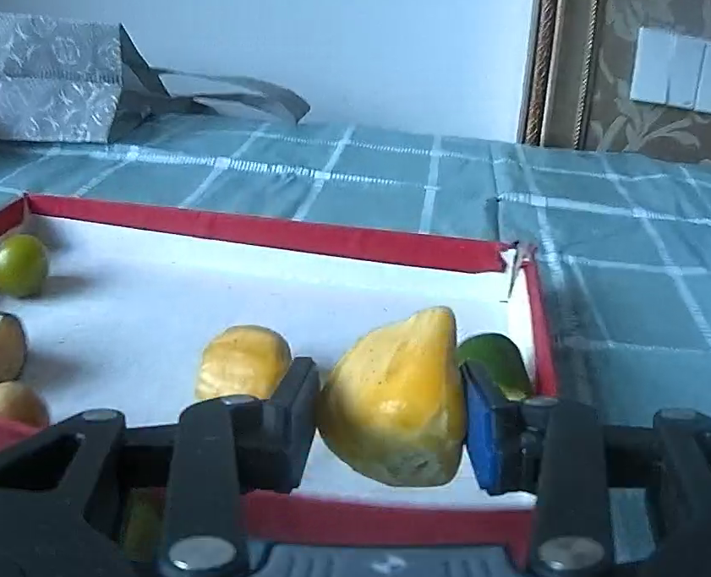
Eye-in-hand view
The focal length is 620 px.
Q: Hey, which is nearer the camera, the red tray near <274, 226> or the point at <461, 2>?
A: That would be the red tray near <274, 226>.
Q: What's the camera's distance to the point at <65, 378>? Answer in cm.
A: I'd say 26.9 cm.
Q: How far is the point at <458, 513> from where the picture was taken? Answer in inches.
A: The point at <458, 513> sits about 7.2 in away.
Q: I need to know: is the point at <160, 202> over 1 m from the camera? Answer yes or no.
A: No.
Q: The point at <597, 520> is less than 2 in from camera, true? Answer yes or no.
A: No.
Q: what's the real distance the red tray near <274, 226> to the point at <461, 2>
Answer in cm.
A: ~50.4 cm
